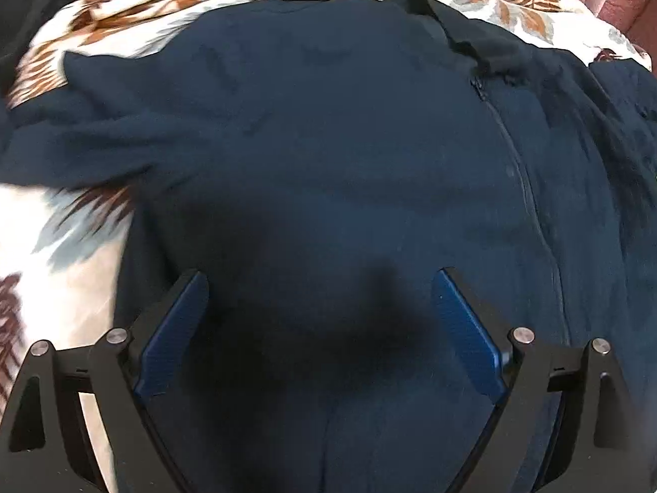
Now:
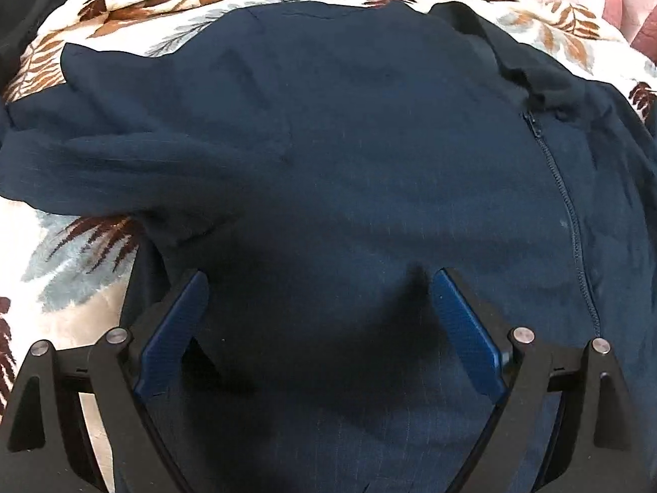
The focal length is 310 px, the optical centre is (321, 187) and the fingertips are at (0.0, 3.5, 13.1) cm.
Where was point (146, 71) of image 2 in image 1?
[136, 70]
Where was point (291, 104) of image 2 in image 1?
[259, 88]
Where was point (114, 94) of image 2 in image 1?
[105, 91]
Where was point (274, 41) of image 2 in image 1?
[243, 36]
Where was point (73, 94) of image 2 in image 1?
[72, 94]
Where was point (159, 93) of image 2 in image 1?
[148, 87]
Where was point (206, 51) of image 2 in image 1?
[185, 49]
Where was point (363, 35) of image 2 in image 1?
[322, 25]
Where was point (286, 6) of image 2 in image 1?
[254, 5]
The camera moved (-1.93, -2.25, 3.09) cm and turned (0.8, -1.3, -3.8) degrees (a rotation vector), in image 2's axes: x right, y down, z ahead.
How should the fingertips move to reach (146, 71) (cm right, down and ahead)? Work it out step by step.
Match in image 1: (136, 70)
Lens distortion: too large to triangulate
Estimated depth ≈ 16.5 cm
Right of the camera ≈ -11.2 cm
Down from the camera ≈ -7.5 cm
Offset = (right, down, depth) − fingertips = (-11.2, -7.5, 16.5) − (0.0, 3.5, 13.1) = (-11.2, -11.0, 3.4) cm
Would the fingertips close on that exact spot? no
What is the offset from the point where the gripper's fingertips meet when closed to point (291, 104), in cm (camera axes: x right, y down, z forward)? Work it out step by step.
Match in image 1: (259, 88)
Lens distortion: too large to triangulate
Estimated depth ≈ 16.5 cm
Right of the camera ≈ -1.7 cm
Down from the camera ≈ -4.6 cm
Offset = (right, down, depth) − fingertips = (-1.7, -4.6, 16.5) − (0.0, 3.5, 13.1) = (-1.7, -8.1, 3.4) cm
Would the fingertips close on that exact spot? no
